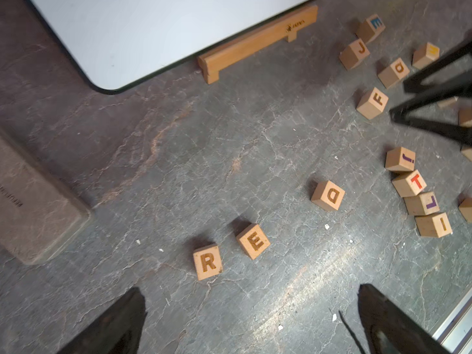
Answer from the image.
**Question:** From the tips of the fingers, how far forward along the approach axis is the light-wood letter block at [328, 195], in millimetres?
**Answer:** 194 millimetres

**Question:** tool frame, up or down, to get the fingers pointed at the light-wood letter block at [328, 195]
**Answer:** down

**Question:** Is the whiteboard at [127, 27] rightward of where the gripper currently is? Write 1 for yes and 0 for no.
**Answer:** 0

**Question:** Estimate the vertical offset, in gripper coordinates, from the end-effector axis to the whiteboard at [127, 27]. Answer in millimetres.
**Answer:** 111 millimetres up

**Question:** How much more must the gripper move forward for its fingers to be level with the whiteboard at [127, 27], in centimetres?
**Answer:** 18.7 centimetres

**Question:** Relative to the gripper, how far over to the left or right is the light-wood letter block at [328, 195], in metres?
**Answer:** 0.107 metres to the right

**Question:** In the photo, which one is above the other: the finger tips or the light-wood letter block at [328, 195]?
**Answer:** the light-wood letter block at [328, 195]

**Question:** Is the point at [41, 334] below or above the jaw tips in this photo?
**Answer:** below

